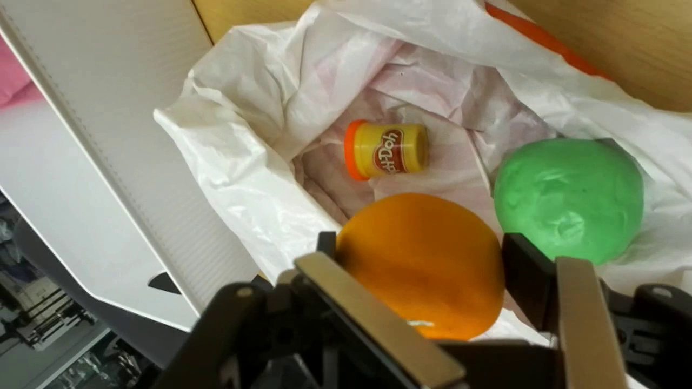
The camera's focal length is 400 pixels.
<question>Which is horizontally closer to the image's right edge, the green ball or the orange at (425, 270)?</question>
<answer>The green ball</answer>
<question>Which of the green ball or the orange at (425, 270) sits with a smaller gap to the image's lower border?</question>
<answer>The orange</answer>
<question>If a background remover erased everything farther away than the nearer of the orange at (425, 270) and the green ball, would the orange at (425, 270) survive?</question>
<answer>Yes</answer>
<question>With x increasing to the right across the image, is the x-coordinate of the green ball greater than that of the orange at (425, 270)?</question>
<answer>Yes</answer>
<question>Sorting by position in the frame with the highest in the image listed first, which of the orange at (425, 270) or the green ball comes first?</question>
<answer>The green ball</answer>
